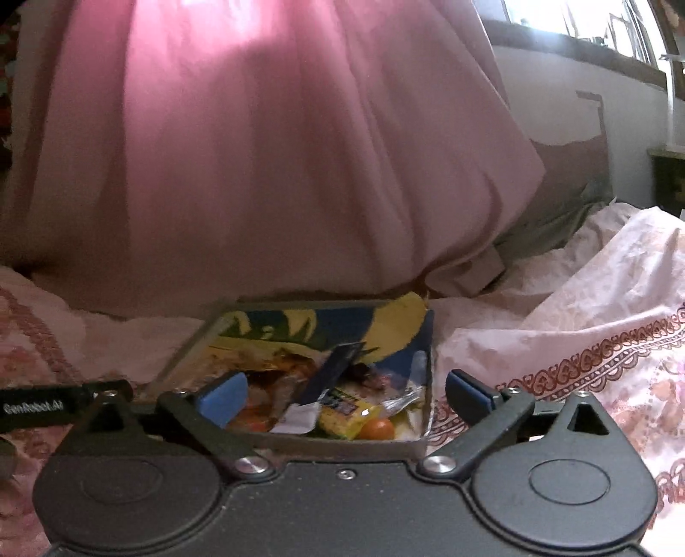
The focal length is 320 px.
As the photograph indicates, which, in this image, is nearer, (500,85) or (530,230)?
(500,85)

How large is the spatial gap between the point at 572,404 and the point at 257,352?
419 mm

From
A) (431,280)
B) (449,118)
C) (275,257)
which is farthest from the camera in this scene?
(275,257)

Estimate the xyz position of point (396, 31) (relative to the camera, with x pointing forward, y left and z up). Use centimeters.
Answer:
(42.6, -9.0, 47.5)

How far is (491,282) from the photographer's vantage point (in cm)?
55.6

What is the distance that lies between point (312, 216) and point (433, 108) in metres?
0.298

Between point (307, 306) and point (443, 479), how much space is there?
0.480m

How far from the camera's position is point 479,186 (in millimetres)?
467

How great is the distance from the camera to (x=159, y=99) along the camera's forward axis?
0.505m

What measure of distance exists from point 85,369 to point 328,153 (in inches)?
23.25

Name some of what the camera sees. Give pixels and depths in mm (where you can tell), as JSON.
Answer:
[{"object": "small orange", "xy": [377, 428], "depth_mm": 280}, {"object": "bright window", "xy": [577, 25]}, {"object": "yellow packet", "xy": [346, 411], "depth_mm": 303}]

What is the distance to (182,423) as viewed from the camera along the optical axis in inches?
2.75

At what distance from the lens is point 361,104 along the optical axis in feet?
1.461

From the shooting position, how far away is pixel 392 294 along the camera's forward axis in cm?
58.8

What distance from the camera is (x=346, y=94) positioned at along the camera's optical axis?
1.416 feet

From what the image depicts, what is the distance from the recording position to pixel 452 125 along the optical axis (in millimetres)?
450

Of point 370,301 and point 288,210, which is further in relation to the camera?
point 288,210

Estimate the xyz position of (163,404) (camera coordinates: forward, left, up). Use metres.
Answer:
(0.078, 0.052, -0.031)
